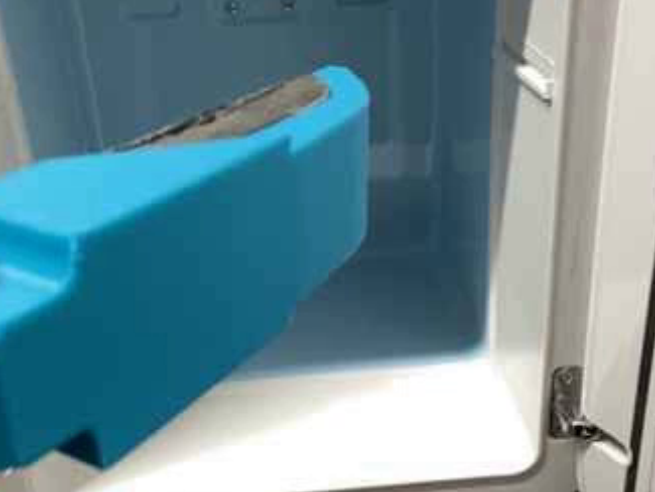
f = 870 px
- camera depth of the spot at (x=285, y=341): 47.1 centimeters
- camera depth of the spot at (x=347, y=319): 48.7 centimeters
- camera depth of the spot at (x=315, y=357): 45.5 centimeters
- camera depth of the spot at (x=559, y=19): 29.4 centimeters
